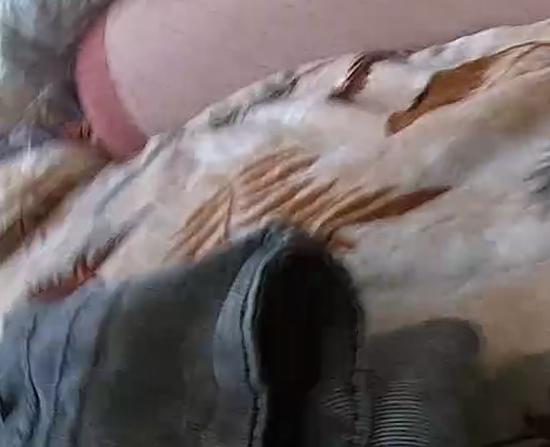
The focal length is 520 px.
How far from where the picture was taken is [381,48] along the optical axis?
44.9cm

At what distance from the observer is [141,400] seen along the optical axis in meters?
0.125

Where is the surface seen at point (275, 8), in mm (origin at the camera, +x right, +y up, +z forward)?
(-10, 209, 470)

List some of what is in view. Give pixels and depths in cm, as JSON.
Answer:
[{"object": "jeans", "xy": [140, 440], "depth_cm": 12.0}]

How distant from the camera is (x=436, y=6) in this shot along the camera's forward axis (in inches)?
16.30

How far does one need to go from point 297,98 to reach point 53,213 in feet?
1.006

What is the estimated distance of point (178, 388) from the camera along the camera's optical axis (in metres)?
0.124

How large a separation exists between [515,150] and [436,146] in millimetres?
40

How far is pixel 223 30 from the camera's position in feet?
1.632

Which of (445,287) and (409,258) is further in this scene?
(409,258)

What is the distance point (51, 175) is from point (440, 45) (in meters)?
0.454

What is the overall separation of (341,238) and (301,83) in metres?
0.265

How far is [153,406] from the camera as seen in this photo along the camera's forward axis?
124mm

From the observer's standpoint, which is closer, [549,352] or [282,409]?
[282,409]

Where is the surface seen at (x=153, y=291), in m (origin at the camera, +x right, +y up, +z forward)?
(-0.034, -0.017, 0.142)

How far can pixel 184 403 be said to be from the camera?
0.401ft

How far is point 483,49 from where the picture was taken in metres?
0.363

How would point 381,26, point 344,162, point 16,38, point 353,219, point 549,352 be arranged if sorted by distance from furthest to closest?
1. point 16,38
2. point 381,26
3. point 344,162
4. point 353,219
5. point 549,352
